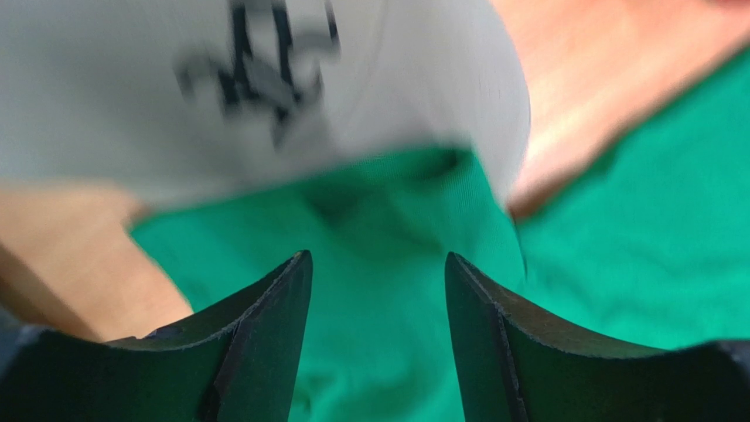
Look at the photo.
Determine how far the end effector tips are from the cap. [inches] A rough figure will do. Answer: 4
